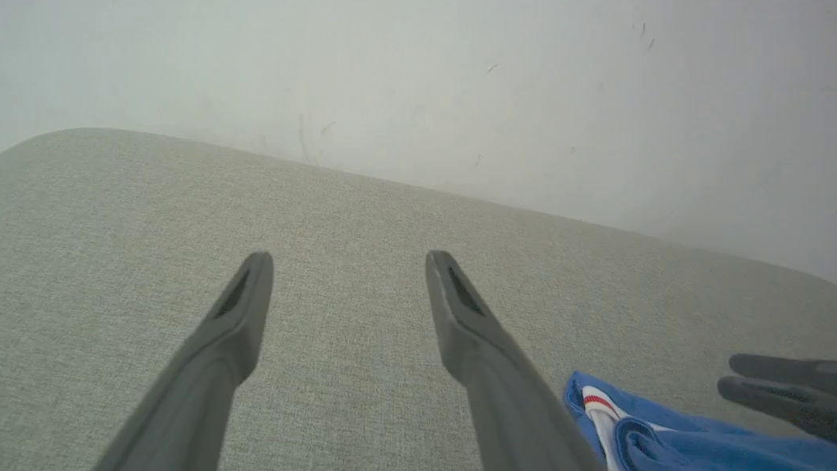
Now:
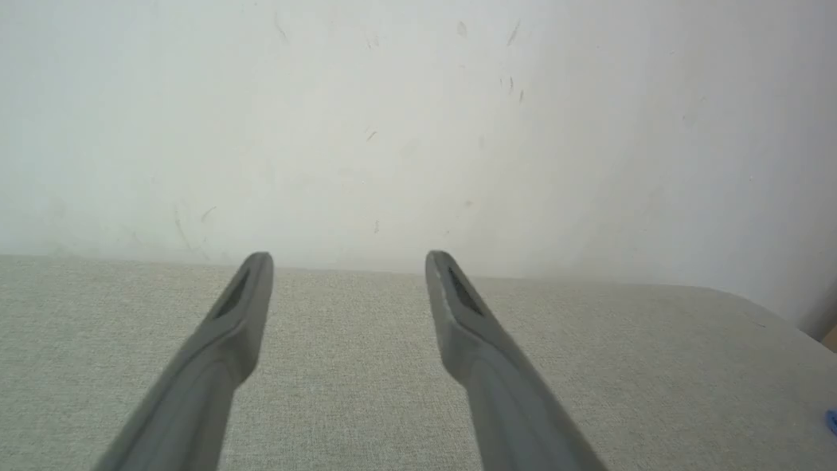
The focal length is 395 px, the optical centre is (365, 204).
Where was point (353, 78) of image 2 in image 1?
[485, 10]
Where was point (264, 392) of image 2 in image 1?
[392, 257]
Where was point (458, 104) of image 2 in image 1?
[584, 45]
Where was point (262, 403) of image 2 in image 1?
[391, 264]
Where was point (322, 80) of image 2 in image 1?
[455, 9]
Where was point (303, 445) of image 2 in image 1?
[425, 296]
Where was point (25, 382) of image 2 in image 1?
[213, 219]
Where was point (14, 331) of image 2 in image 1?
[196, 186]
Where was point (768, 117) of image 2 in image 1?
out of view
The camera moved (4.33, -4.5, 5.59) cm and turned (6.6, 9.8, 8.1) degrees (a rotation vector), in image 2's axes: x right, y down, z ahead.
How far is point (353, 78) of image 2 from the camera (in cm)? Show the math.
In image 1: (485, 10)
Lens distortion: small
With the camera's turn undone = (485, 10) rotated by (-6.6, -9.8, -8.1) degrees = (387, 59)
Shift in x = 387 - 353 = 34 px
Pixels from centre = 387 - 365 = 22 px
Depth = (focal length × move right - pixels from centre × move ahead) / shift = (395 × 4.33 - 22 × 5.59) / 34 = (1710.35 - 122.98) / 34 = 1587.37 / 34 = 46.7 cm
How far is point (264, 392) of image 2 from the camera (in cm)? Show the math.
In image 1: (392, 257)
Lens distortion: small
With the camera's turn undone = (392, 257) rotated by (-6.6, -9.8, -8.1) degrees = (335, 305)
Shift in y = 305 - 392 = -87 px
Pixels from centre = 305 - 204 = 101 px
Depth = (focal length × move down - pixels from centre × move ahead) / shift = (395 × (-4.5) - 101 × 5.59) / (-87) = (-1777.5 - 564.59) / (-87) = -2342.09 / (-87) = 26.9 cm
